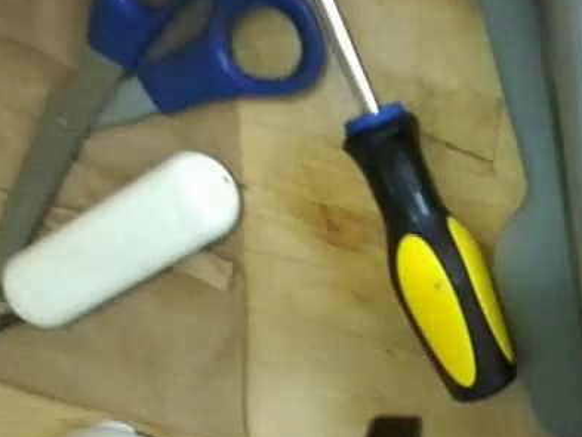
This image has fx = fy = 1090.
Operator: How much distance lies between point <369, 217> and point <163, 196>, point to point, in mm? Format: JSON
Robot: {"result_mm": 69}
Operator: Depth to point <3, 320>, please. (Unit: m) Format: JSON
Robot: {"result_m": 0.450}
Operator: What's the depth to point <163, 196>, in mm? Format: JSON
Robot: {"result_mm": 378}
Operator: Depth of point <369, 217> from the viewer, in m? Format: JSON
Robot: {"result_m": 0.361}
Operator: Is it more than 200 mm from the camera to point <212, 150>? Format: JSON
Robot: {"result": true}
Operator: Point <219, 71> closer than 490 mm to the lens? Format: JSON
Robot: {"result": true}
